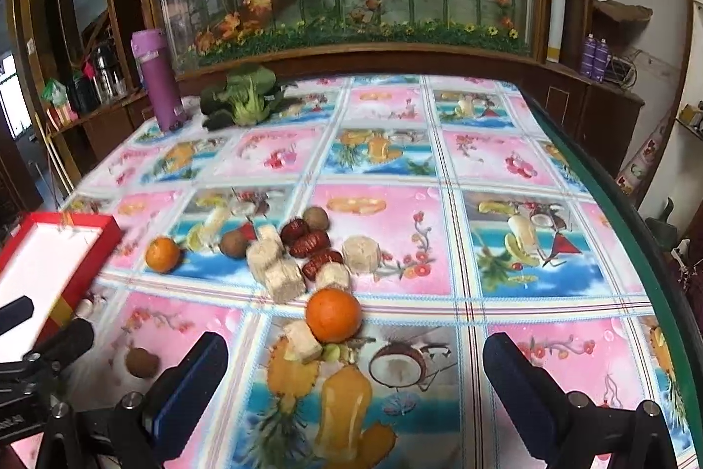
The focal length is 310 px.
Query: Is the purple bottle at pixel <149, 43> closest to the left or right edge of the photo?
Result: left
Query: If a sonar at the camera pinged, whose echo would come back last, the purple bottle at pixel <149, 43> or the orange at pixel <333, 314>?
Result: the purple bottle
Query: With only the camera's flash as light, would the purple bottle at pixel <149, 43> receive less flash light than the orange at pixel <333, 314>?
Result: yes
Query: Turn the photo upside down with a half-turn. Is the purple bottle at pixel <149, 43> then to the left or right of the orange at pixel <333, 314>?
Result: right
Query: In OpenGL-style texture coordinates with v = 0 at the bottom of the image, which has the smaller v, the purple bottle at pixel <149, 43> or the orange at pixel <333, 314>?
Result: the orange
